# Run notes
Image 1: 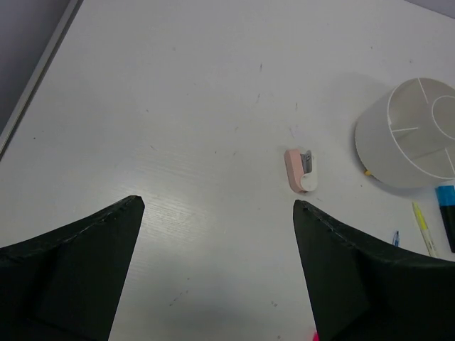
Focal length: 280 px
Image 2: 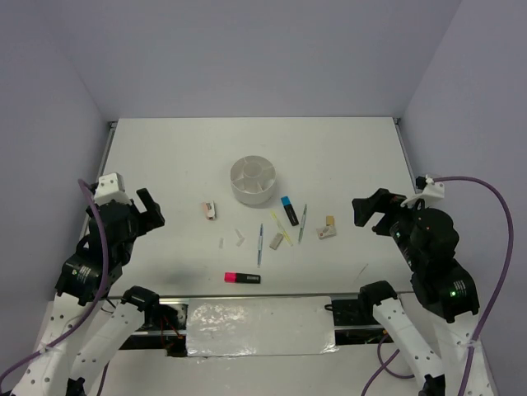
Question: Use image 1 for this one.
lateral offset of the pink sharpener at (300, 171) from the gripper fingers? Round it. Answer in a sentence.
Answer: Compared with the fingertips, the pink sharpener at (300, 171) sits off to the side by 4 inches right.

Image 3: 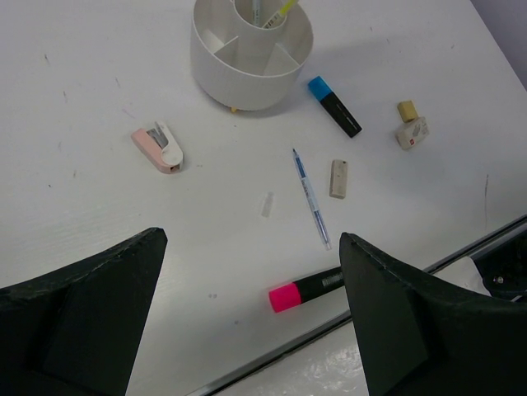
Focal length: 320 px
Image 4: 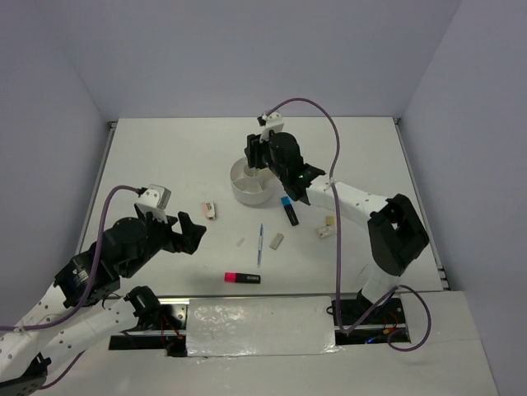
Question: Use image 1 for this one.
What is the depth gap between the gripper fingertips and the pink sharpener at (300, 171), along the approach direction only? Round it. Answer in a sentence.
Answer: Measured along the approach axis, the fingertips are short of the pink sharpener at (300, 171) by 7 inches.

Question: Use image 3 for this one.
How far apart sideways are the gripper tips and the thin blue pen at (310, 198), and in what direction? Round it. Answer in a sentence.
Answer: To line the gripper up with the thin blue pen at (310, 198), it needs to move 3 inches right.

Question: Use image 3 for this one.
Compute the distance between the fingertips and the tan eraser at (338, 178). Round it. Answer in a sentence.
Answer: The straight-line distance between the gripper tips and the tan eraser at (338, 178) is 13 inches.

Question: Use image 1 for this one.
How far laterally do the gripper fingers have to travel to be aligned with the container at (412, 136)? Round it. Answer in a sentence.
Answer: Centering the tool tip on the container at (412, 136) calls for a sideways translation of 10 inches right.

